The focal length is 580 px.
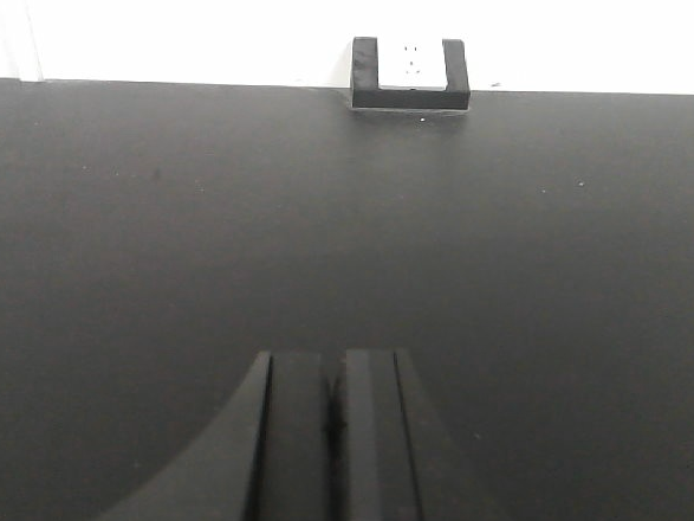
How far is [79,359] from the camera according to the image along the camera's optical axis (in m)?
0.335

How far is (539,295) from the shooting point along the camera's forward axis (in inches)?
15.99

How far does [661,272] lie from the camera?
1.431 feet

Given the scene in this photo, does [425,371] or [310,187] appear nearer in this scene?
[425,371]

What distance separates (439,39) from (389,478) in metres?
0.752

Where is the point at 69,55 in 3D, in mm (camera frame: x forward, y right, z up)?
(758, -367, 271)

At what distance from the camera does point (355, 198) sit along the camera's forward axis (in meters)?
0.519

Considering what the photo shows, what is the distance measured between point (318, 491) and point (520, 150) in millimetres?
595

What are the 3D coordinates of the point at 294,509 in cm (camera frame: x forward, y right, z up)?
(8.0, -0.7, -3.4)

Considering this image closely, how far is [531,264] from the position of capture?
1.438 ft

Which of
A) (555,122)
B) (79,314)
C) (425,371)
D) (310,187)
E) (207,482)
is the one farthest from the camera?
(555,122)

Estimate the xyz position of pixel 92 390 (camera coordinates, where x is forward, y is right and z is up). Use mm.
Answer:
(315, -138, -70)

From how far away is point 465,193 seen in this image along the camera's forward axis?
21.12 inches

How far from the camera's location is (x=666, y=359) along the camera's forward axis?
1.169ft

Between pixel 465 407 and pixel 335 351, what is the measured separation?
0.269ft

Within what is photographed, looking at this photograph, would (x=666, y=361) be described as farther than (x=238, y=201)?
No

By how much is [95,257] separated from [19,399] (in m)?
0.139

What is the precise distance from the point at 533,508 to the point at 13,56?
31.70 inches

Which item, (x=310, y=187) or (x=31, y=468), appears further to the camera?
(x=310, y=187)

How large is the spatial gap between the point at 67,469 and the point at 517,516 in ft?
0.676

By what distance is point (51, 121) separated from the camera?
65.2cm

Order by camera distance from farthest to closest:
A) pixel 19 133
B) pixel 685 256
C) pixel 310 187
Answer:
pixel 19 133 → pixel 310 187 → pixel 685 256

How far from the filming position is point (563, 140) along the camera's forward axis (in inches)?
25.88
